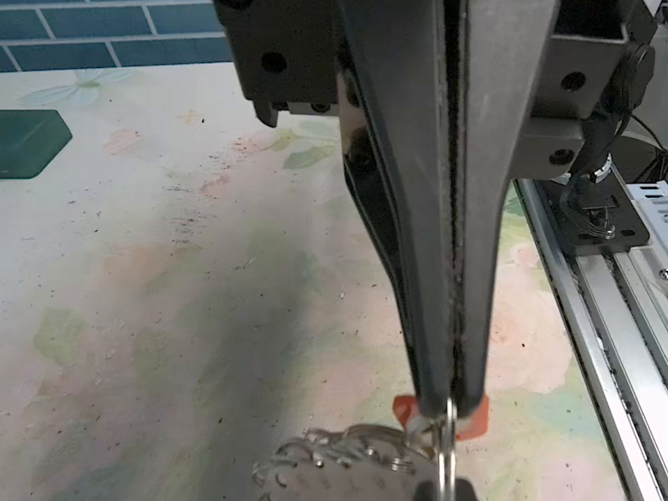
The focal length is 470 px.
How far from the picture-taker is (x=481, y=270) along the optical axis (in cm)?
8.5

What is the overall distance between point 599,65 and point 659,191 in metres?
0.334

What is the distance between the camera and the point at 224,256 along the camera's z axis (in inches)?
15.19

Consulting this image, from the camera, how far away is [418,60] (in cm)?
8.3

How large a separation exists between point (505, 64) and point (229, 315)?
0.959 feet

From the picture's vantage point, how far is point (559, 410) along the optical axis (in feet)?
0.851

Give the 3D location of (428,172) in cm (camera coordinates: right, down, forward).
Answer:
(1.8, -1.3, 8.4)

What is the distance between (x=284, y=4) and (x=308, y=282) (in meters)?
0.268

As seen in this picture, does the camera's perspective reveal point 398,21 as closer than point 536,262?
Yes

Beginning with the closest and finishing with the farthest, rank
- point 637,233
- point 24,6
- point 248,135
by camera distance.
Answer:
point 637,233, point 248,135, point 24,6

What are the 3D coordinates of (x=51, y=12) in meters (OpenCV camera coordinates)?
(-0.330, -0.274, 0.652)

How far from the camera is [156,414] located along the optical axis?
30.8 cm

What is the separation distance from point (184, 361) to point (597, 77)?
291 millimetres

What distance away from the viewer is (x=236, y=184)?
445 millimetres

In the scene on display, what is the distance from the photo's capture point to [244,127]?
0.504 m

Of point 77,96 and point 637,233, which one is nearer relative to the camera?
point 637,233

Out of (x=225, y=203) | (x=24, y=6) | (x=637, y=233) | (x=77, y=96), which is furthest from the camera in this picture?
(x=24, y=6)

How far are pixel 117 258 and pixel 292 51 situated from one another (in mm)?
334

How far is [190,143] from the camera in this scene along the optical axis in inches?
19.56

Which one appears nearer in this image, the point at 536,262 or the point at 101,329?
the point at 536,262

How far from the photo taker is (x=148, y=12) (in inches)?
25.07

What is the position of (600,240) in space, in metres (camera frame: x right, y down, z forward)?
(0.202, -0.006, 0.322)

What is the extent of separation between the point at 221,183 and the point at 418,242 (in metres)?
0.381
